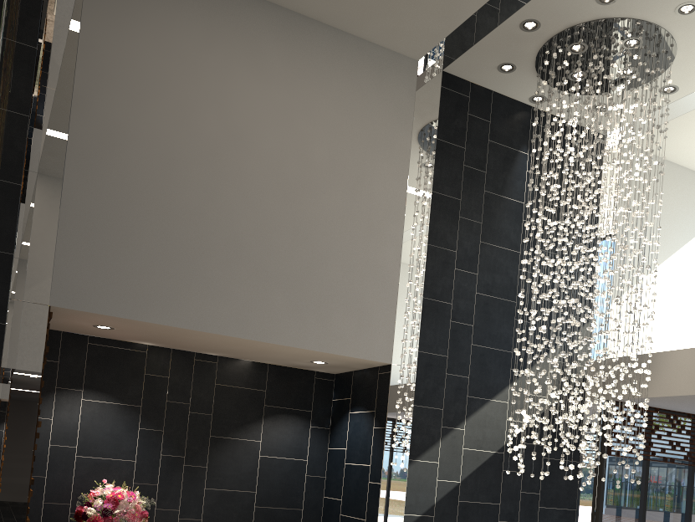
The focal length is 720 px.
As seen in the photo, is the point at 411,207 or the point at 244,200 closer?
the point at 244,200

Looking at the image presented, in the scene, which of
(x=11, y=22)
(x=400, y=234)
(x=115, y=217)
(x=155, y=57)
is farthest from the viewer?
(x=400, y=234)

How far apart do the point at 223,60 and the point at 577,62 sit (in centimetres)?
321

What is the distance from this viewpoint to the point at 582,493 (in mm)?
8021

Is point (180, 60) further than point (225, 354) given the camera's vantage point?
No

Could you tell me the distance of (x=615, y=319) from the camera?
272 inches

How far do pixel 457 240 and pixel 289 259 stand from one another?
6.43ft

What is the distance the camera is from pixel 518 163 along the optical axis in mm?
8473

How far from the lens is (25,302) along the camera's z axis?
581 cm

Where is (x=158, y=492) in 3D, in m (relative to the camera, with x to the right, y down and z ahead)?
(-1.96, 2.34, 7.12)

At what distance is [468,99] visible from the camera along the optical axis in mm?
8316

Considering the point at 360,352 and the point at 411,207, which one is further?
the point at 411,207

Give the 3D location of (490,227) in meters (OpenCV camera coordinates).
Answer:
(1.55, -0.34, 8.13)

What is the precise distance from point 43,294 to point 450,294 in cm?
397

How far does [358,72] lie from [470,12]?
1.17m

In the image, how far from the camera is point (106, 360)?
284 inches

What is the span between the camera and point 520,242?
8.29 m

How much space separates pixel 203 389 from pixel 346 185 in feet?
8.39

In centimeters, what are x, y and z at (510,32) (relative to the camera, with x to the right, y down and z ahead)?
(153, -208, 751)

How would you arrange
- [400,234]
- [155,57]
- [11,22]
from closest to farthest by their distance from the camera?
[11,22] → [155,57] → [400,234]

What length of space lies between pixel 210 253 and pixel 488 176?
329 cm

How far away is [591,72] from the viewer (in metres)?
7.48

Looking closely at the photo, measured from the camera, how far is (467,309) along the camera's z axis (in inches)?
306
